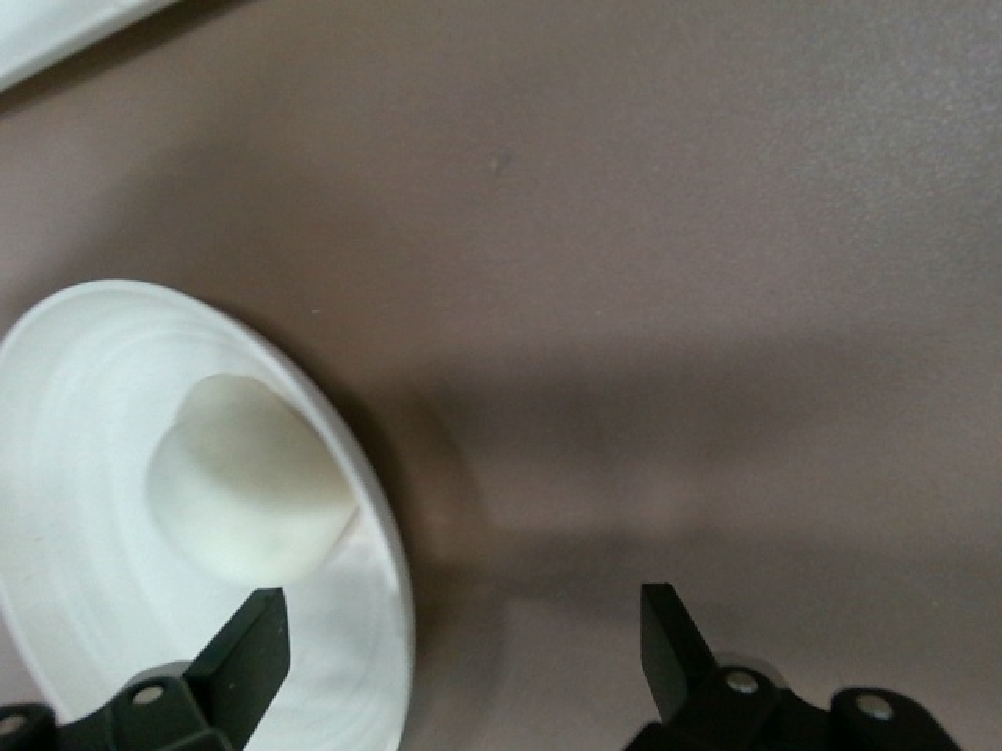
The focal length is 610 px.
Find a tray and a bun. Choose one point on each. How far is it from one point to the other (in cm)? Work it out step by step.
Tray: at (49, 32), depth ≈ 19.7 cm
Bun: at (243, 485), depth ≈ 18.1 cm
Difference across the image ≈ 16.2 cm
Depth difference = 19.7 - 18.1 = 1.6 cm
Distance = √(difference across the image² + depth difference²) = √(16.2² + 1.6²) = 16.3 cm
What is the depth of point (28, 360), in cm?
20.6
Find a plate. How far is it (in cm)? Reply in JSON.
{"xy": [94, 517], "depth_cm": 24.9}
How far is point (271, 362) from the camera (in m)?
0.180
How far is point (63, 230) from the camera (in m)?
0.226
